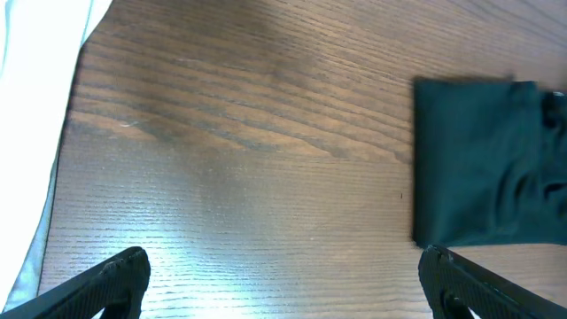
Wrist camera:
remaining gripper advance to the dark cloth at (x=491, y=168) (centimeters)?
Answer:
23.1 centimeters.
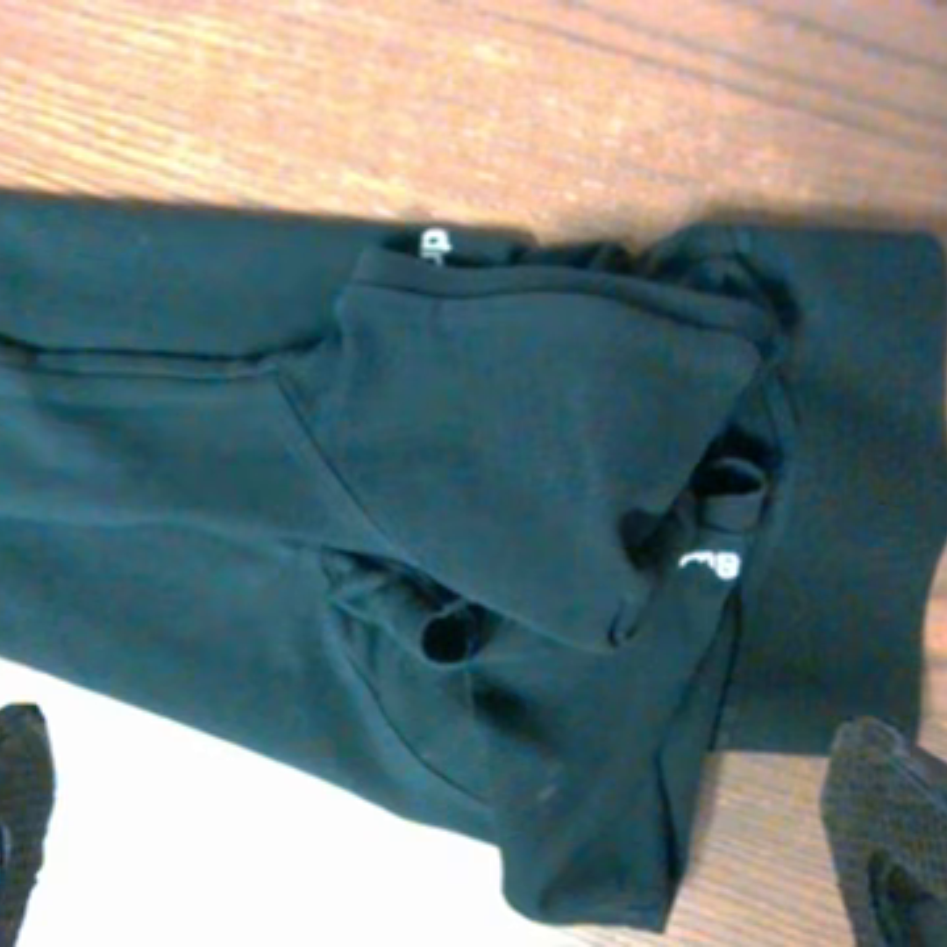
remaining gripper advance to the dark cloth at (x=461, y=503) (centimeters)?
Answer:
18.6 centimeters.
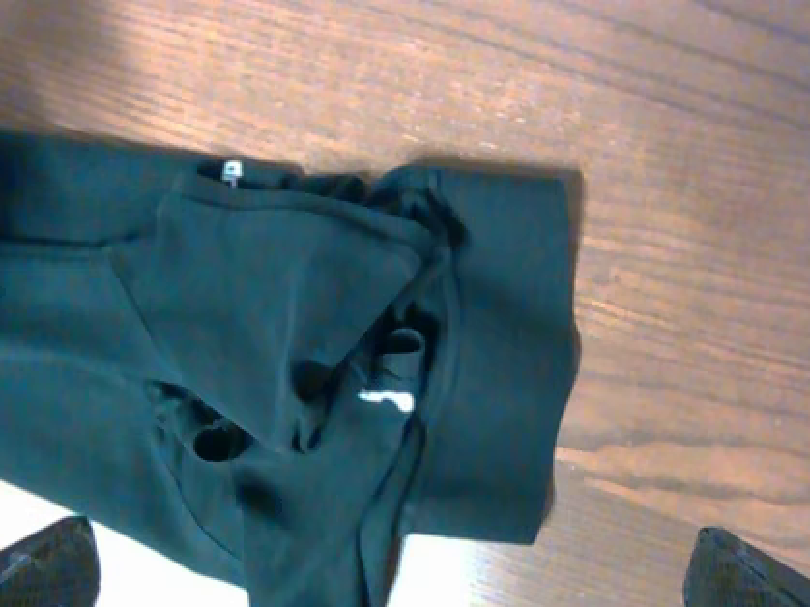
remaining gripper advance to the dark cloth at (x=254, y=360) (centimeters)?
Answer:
19.2 centimeters.
